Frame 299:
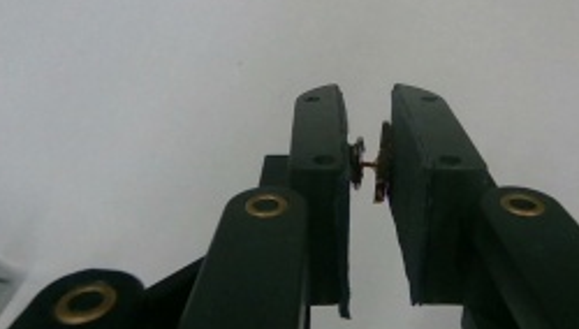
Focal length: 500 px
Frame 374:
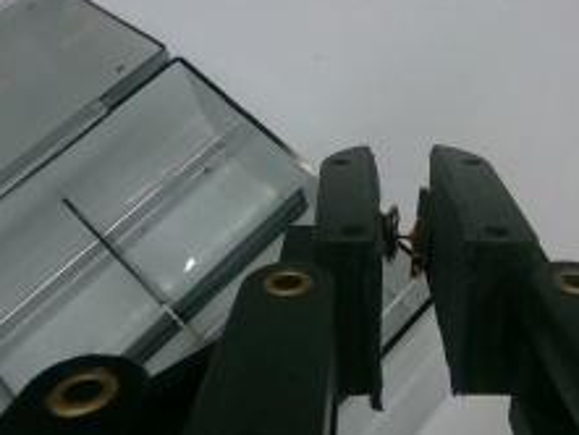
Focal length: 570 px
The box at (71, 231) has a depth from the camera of 230 millimetres.
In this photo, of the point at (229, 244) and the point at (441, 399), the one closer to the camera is the point at (441, 399).
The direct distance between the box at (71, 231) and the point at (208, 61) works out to 95 millimetres.
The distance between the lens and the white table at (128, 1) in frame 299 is 220 millimetres.
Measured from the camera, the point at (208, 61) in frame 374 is 261 millimetres away.
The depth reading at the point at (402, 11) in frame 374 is 261 millimetres.
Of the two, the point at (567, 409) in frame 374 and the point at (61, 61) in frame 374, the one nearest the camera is the point at (567, 409) in frame 374.
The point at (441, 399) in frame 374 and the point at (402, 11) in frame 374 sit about 175 millimetres from each other.
